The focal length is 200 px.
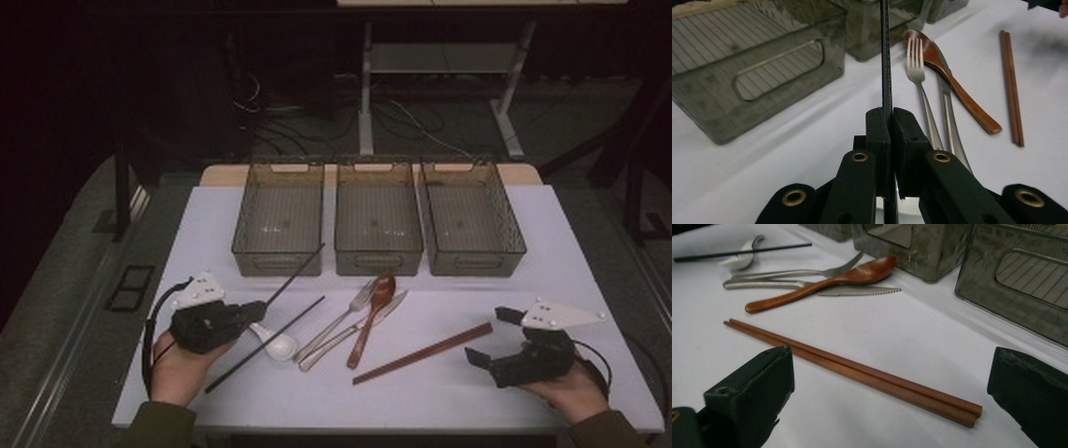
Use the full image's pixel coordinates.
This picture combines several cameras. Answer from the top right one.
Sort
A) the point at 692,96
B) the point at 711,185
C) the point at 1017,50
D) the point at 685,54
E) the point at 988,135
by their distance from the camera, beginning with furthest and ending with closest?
the point at 1017,50, the point at 685,54, the point at 988,135, the point at 711,185, the point at 692,96

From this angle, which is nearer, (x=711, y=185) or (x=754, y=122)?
(x=711, y=185)

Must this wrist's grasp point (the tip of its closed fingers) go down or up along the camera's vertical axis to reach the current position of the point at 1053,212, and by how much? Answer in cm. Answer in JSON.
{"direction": "down", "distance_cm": 1.7}

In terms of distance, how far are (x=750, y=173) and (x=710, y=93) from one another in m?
0.07

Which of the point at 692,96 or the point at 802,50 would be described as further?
the point at 802,50

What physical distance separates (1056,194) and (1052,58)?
0.835ft

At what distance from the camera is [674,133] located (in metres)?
0.18

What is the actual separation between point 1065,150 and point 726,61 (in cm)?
32.3

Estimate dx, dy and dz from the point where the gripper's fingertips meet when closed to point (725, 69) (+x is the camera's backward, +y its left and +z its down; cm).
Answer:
(-2.4, 10.8, -3.7)

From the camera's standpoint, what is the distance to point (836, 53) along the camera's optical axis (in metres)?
0.21

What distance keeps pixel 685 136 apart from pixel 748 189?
0.271ft

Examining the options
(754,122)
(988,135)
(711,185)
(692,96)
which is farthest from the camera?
(988,135)

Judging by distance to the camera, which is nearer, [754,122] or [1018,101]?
[754,122]

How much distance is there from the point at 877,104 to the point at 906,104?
0.114 feet

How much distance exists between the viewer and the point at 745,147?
0.18m

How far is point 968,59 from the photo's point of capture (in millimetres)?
302

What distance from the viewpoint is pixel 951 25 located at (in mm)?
364

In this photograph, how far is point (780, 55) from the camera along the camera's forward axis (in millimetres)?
163

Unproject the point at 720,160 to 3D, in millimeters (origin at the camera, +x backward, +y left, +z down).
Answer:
(-168, 126, 41)

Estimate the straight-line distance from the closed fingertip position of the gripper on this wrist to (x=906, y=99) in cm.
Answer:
12.8

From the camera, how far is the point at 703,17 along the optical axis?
29.7 cm

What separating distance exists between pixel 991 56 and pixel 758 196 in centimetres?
35.2

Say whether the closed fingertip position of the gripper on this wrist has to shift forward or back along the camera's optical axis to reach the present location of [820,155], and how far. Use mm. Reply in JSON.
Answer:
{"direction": "forward", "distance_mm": 68}

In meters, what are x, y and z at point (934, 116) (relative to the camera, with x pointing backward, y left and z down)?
(-0.224, -0.072, 0.004)

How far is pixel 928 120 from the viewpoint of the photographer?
21.4cm

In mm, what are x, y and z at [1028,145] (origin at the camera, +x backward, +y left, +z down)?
(-212, -167, 36)

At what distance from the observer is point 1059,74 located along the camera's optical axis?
0.990 feet
